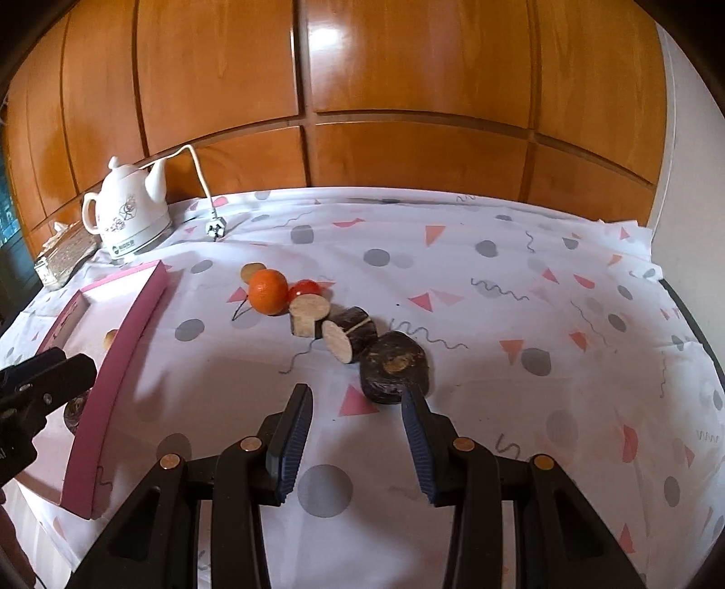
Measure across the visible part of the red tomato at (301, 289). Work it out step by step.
Actual span ~ 2.8 cm
Opposite edges: (288, 293), (319, 285)
Span in the image = sqrt((319 - 288)**2 + (293 - 285)**2) = 32 px
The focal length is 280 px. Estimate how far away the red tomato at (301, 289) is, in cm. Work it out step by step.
Distance = focal length * actual span / span in the image = 280 * 2.8 / 32 = 24.5 cm
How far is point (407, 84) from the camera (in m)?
0.317
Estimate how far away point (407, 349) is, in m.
0.181
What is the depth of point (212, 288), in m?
0.277
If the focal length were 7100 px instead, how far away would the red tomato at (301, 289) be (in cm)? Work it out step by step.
Distance = focal length * actual span / span in the image = 7100 * 2.8 / 32 = 621.2 cm
